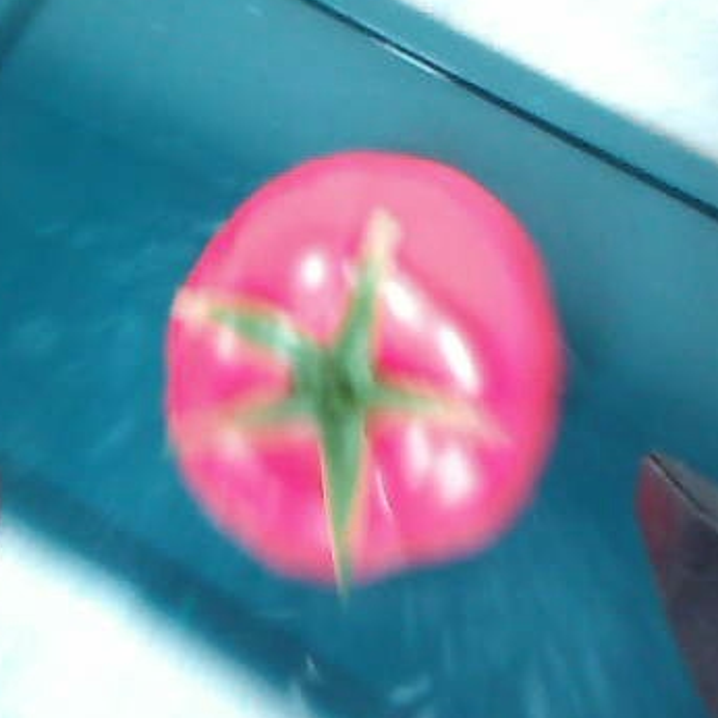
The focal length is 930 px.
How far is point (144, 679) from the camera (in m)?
0.216
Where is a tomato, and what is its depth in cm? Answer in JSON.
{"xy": [357, 366], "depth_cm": 15.4}
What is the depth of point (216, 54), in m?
0.237
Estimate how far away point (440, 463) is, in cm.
15.6
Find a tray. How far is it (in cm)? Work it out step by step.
Pixel: (11, 181)
Edges: (238, 648), (540, 76)
Apparent size = sqrt((540 - 238)**2 + (648 - 76)**2) = 647 px
True size ~ 15.2 cm
Distance from the camera = focal length * true size / apparent size = 930 * 15.2 / 647 = 21.8 cm
